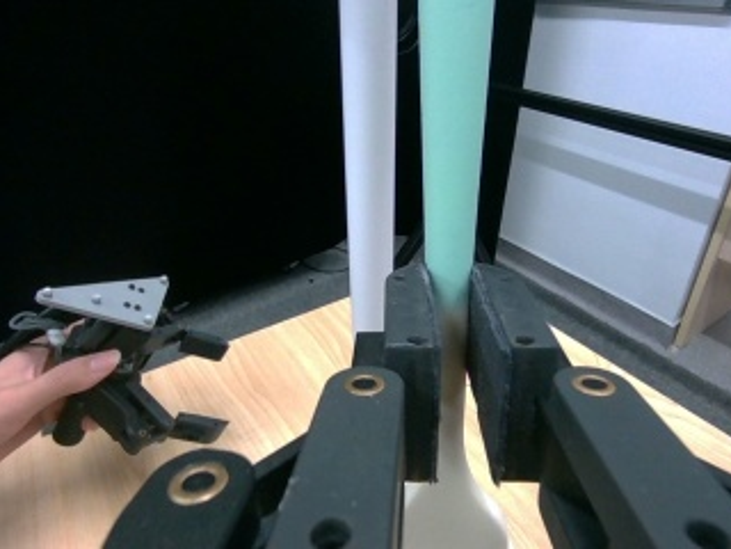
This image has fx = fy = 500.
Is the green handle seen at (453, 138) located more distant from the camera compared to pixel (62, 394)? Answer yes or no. No.
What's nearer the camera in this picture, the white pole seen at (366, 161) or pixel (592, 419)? pixel (592, 419)
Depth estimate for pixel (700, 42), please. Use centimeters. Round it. Approximately 119 centimeters.
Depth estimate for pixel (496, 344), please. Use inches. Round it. Looks like 3 inches.
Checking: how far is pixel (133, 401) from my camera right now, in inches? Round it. Approximately 15 inches.
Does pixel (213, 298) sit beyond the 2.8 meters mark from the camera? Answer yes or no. No.
